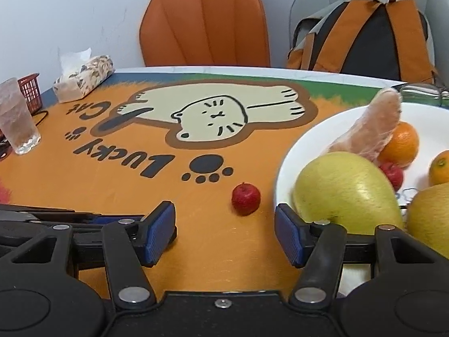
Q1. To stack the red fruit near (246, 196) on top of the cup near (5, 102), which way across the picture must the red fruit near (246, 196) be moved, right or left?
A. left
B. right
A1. A

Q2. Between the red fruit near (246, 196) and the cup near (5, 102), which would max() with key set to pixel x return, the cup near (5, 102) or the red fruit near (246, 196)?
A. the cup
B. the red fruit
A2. B

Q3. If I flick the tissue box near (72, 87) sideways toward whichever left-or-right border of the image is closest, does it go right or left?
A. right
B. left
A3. B

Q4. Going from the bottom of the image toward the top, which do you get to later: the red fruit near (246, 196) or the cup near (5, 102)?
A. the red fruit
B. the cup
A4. B

